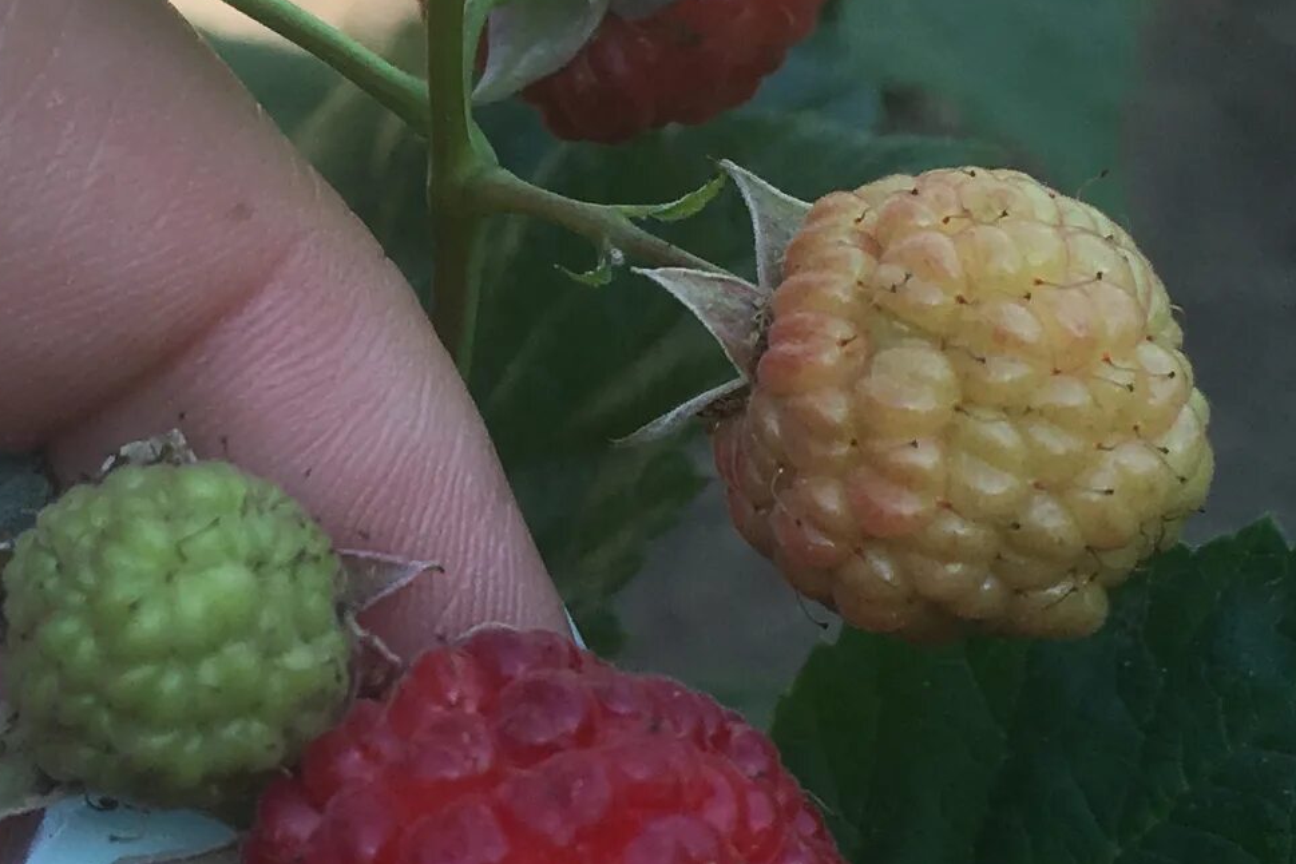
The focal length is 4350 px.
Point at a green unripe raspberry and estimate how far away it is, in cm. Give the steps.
Position in the image: (177, 635)
Endpoints: (24, 740), (321, 531)
Size in the image = sqrt((321 - 24)^2 + (740 - 531)^2) = 363 px
Physical size: about 1.3 cm
Depth = focal length * physical size / size in the image = 4350 * 1.3 / 363 = 15.6 cm
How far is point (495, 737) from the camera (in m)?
0.15
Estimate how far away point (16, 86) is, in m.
0.17
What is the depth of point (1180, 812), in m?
0.17
